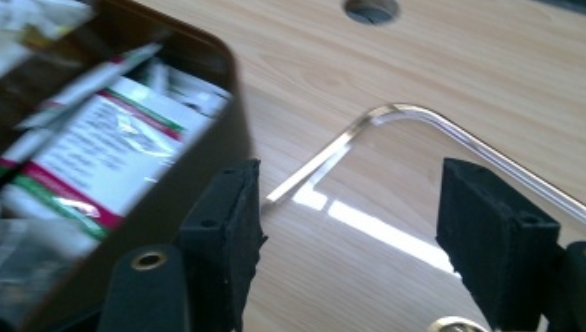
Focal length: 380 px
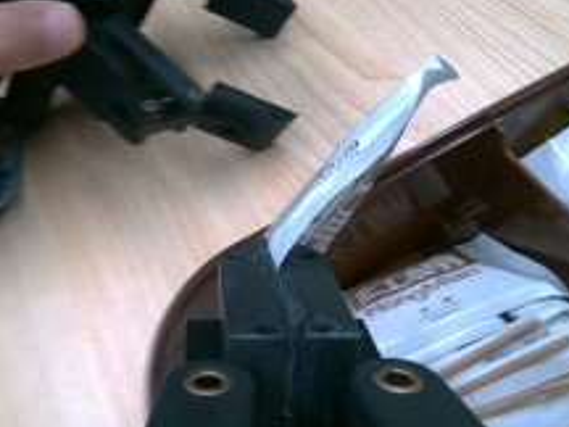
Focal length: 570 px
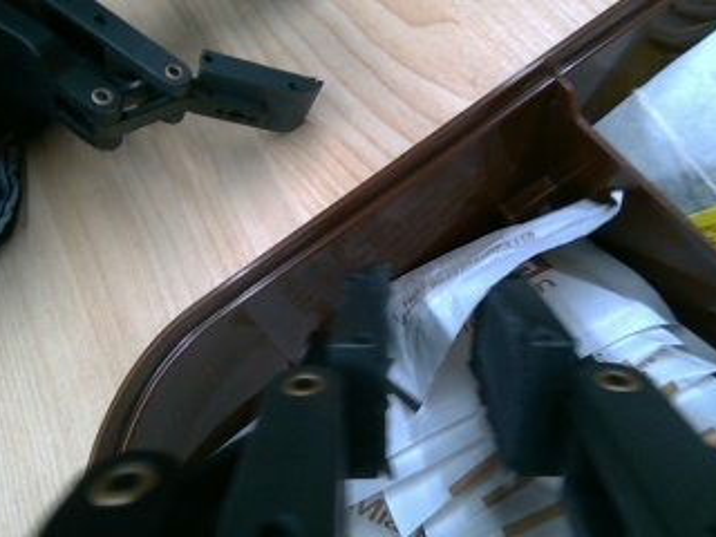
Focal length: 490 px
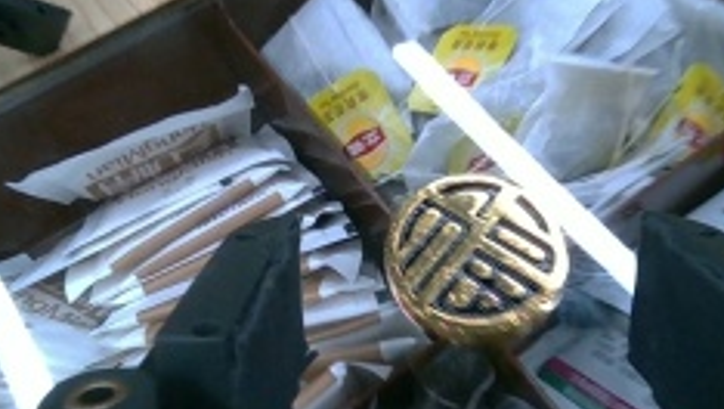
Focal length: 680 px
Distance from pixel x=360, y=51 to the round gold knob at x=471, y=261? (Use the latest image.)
That's roughly 0.096 metres.
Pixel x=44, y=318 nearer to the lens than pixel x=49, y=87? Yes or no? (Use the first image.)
Yes.
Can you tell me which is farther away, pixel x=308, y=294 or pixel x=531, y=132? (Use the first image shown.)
pixel x=531, y=132
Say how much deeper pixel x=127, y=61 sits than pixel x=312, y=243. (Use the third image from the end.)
0.091 metres farther.
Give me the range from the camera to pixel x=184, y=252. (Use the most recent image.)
Roughly 0.182 metres.
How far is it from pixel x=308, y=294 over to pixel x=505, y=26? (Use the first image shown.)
Around 0.273 metres, point to point.
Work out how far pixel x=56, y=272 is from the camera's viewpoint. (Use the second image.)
Looks like 0.243 metres.
